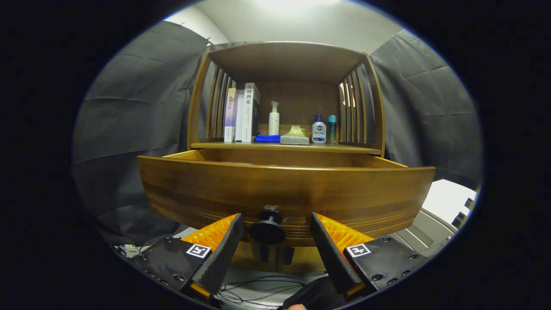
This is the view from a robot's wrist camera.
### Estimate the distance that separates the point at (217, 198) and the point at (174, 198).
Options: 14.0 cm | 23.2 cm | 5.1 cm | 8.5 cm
8.5 cm

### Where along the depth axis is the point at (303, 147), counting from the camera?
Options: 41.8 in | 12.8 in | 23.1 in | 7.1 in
12.8 in

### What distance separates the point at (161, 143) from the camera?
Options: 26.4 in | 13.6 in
26.4 in

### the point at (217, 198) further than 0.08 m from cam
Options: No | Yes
Yes

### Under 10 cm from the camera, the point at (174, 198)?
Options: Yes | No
No

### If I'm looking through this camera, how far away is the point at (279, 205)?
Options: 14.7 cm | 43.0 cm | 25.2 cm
14.7 cm

